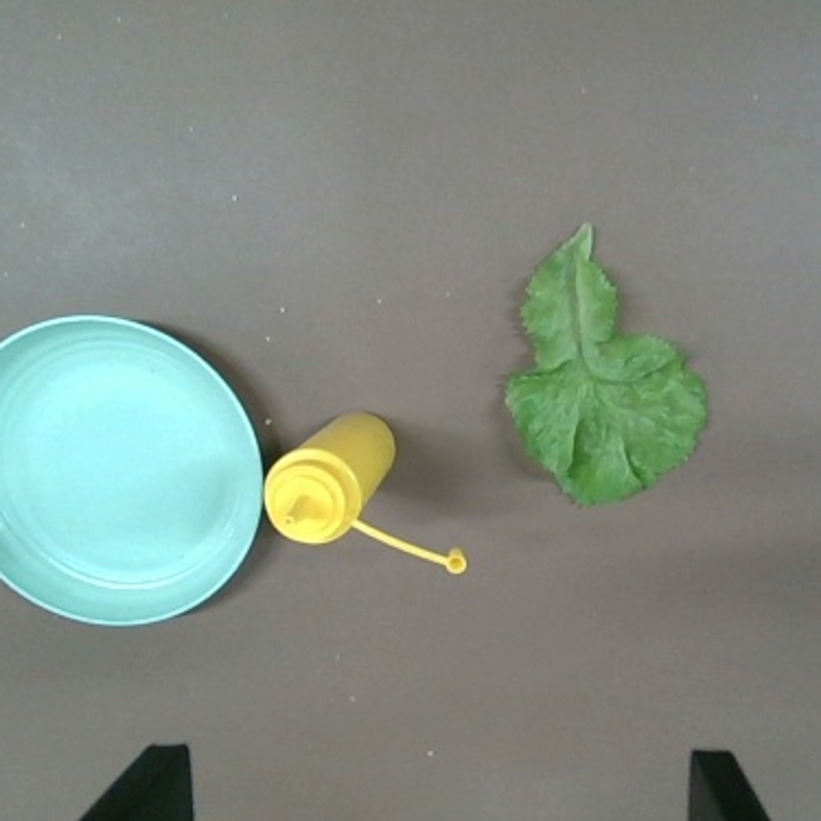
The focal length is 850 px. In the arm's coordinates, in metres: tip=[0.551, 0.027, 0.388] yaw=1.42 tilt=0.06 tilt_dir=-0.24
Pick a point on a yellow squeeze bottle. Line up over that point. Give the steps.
Yellow squeeze bottle: pixel (320, 484)
Spot straight below the gripper: (485, 445)
Error right in the picture ≈ -0.075 m
Error up in the picture ≈ 0.007 m, after correcting for the viewing angle (in raw pixels, the point is below the landing spot)
Picture right, in the arm's axes = (cos(yaw), sin(yaw)) = (cos(1.42), sin(1.42)) = (0.150, 0.989)
Picture up, in the arm's axes = (-sin(yaw), cos(yaw)) = (-0.989, 0.150)
Move = error right × picture right + error up × picture up = -0.075 × (0.150, 0.989) + 0.007 × (-0.989, 0.150) = (-0.018, -0.073) m
Goal = tip + move = (0.551, 0.027) + (-0.018, -0.073) = (0.533, -0.046) m
Length of the move = √((-0.018)² + (-0.073)²) = 0.075 m
Lined up before the move (within 0.02 m)? 0.075 ≥ 0.02, so no
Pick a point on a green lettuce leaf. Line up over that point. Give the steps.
Green lettuce leaf: pixel (609, 408)
Spot straight below the gripper: (485, 445)
Error right in the picture ≈ 0.078 m
Error up in the picture ≈ 0.024 m
Picture right, in the arm's axes = (cos(yaw), sin(yaw)) = (cos(1.42), sin(1.42)) = (0.150, 0.989)
Picture up, in the arm's axes = (-sin(yaw), cos(yaw)) = (-0.989, 0.150)
Move = error right × picture right + error up × picture up = 0.078 × (0.150, 0.989) + 0.024 × (-0.989, 0.150) = (-0.012, 0.081) m
Goal = tip + move = (0.551, 0.027) + (-0.012, 0.081) = (0.539, 0.108) m
Length of the move = √((-0.012)² + 0.081²) = 0.082 m
Lined up before the move (within 0.02 m)? 0.082 ≥ 0.02, so no
